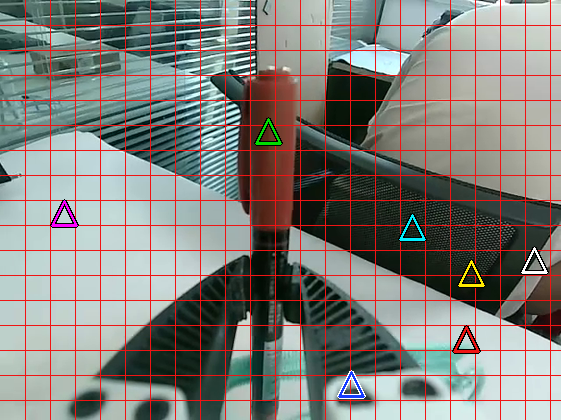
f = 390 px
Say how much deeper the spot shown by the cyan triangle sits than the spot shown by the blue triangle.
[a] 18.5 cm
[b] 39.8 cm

b

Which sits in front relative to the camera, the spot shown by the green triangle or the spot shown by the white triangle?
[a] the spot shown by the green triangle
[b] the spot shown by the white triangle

a

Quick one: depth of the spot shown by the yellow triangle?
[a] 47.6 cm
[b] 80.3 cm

a

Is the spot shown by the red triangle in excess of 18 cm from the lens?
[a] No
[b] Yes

b

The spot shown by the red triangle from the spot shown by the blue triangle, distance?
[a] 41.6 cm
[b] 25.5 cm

a

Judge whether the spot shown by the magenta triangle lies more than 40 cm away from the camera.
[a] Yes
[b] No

a

